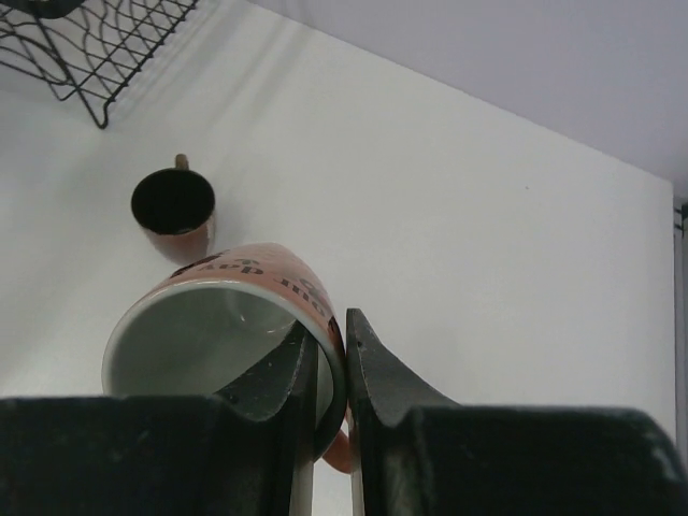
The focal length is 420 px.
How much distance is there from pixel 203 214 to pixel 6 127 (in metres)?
0.261

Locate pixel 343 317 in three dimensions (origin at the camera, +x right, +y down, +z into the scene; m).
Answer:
(0.000, 0.055, 0.416)

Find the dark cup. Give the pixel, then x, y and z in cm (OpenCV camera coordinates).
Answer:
(172, 204), at (-15.6, -5.2, 38.2)

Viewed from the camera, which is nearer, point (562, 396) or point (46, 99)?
point (562, 396)

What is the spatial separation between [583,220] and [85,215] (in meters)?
0.571

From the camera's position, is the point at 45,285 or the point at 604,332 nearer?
the point at 45,285

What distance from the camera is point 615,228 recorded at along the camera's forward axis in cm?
53.2

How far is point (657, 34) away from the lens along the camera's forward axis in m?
0.453

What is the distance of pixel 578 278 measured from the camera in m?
0.486

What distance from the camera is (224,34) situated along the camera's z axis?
0.564m

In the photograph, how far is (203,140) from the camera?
48.1 cm

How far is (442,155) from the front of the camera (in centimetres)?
53.4

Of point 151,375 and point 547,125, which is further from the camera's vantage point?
point 547,125

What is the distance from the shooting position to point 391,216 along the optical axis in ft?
1.572

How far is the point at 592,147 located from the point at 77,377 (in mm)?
676

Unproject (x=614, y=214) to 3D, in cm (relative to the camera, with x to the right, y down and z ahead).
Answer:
(35.2, -6.1, 54.2)

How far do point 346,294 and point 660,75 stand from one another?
1.463 feet

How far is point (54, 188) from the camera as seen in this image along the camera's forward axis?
423 millimetres
